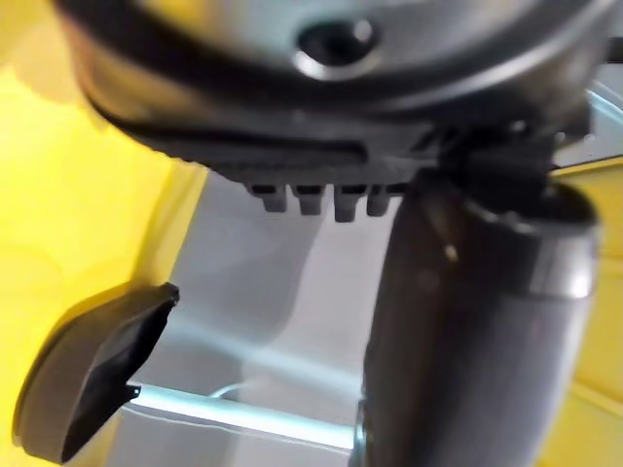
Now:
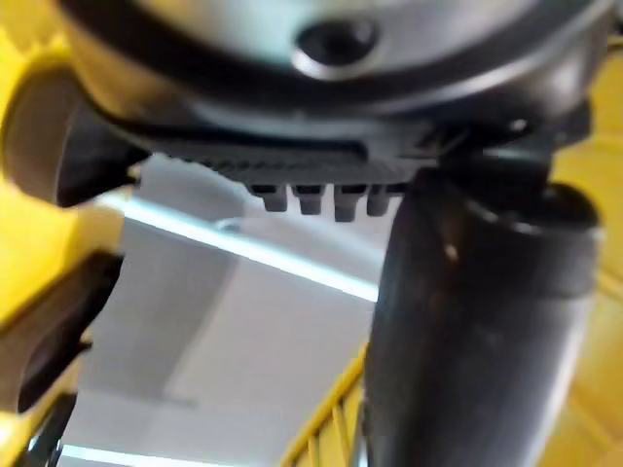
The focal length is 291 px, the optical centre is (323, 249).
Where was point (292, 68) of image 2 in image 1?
moved
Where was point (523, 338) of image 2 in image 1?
on the gripper
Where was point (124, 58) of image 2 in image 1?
on the gripper
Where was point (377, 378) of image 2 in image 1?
on the gripper
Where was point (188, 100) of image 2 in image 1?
on the gripper
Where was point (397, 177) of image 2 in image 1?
on the gripper
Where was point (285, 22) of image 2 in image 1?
moved
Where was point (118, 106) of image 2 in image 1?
on the gripper
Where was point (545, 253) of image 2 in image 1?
on the gripper
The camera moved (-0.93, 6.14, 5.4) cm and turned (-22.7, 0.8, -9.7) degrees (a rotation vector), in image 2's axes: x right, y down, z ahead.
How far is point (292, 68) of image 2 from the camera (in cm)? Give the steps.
Same point in image 1: it moved, so can't triangulate
Depth ≈ 4.5 cm
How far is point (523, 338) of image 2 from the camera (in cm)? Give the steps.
Same point in image 1: it moves with the camera, so can't triangulate
Depth ≈ 4.4 cm
